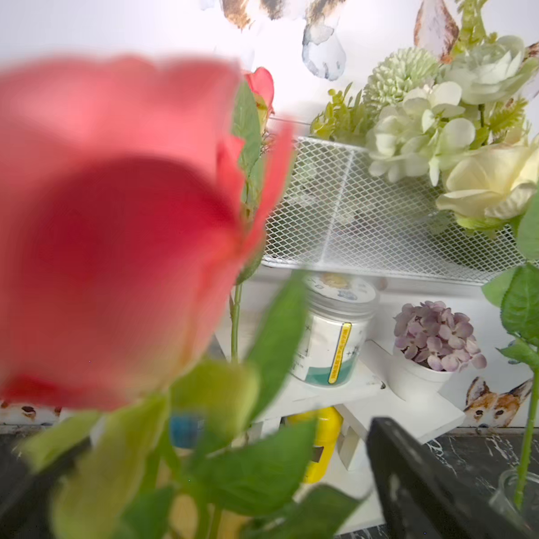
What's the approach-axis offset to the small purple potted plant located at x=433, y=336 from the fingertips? 8.5 in
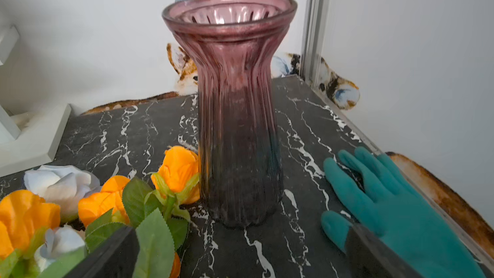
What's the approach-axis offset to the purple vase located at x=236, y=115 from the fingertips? 3.9 in
